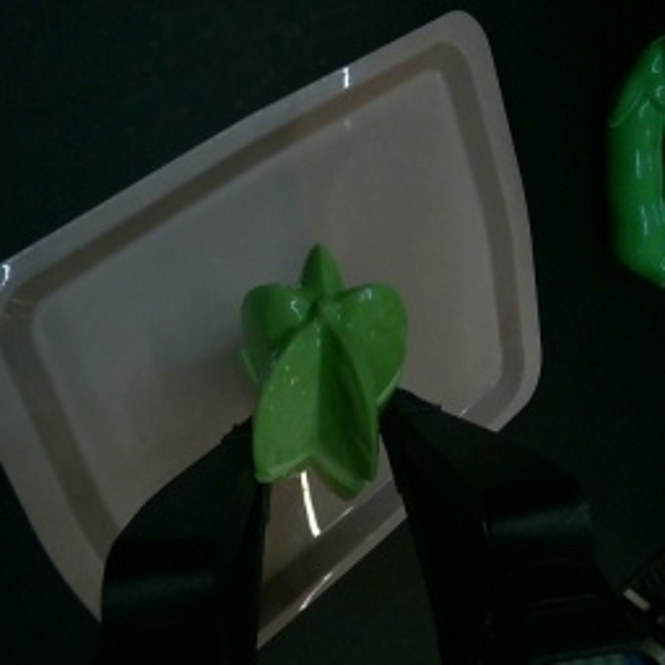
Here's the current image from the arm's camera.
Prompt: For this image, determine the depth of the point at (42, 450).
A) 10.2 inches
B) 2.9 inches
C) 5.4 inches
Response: C

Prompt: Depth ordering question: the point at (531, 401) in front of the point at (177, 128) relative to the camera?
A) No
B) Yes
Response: A

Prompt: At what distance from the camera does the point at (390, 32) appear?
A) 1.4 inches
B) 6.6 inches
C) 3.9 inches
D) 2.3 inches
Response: B

